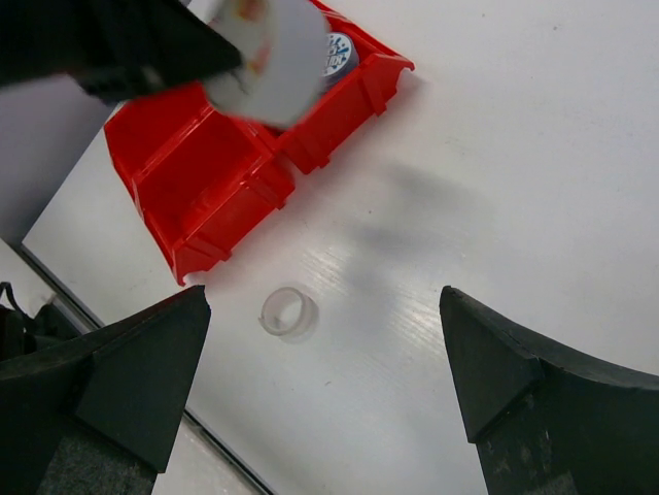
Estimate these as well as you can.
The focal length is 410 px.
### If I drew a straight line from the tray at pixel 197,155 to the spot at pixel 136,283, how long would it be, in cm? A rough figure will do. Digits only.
19

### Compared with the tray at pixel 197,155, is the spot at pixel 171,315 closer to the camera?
Yes

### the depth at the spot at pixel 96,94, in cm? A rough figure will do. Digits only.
24

